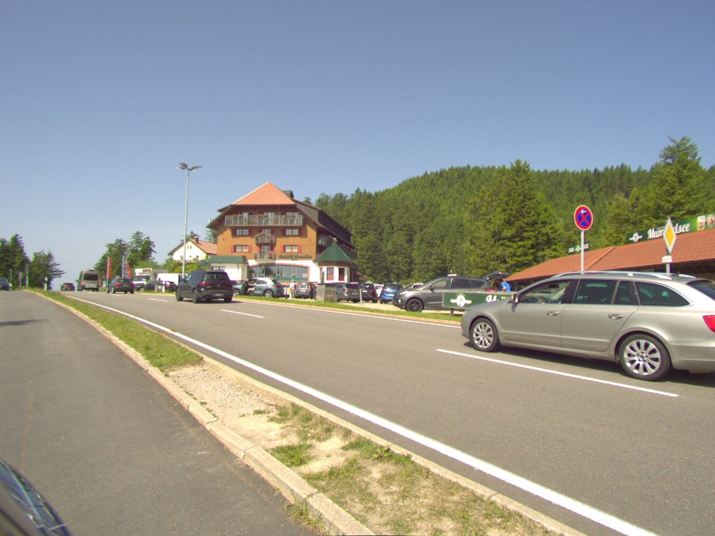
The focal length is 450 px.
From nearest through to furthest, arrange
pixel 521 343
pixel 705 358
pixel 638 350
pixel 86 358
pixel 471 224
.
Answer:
1. pixel 705 358
2. pixel 638 350
3. pixel 521 343
4. pixel 86 358
5. pixel 471 224

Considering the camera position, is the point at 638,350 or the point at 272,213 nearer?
the point at 638,350

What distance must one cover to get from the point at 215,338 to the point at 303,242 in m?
68.8

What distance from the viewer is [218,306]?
70.8 ft

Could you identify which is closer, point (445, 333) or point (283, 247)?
point (445, 333)

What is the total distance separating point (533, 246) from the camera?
6744cm

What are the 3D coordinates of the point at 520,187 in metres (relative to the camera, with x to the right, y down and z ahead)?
(24.46, -11.70, 65.85)

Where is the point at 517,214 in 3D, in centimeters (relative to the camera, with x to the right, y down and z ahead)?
(2397, -784, 6591)

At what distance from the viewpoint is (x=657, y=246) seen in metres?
33.7

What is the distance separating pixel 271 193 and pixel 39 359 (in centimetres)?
7357

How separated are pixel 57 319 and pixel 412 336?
1164 centimetres

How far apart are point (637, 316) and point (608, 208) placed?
70.5 m

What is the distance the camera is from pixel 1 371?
23.0 ft

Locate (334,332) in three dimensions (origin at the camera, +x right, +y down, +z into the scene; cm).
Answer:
(-57, 156, 1115)

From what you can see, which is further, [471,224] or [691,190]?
[471,224]

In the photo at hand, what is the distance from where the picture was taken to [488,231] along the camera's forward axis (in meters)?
68.0

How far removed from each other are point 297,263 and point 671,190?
187 ft

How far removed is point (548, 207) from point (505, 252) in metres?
12.8

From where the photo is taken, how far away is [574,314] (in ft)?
22.1

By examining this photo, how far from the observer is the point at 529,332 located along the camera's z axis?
7.36 metres

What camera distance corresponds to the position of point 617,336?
6.23 meters

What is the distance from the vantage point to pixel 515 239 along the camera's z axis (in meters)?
68.4

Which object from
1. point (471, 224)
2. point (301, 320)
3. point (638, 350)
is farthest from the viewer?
point (471, 224)
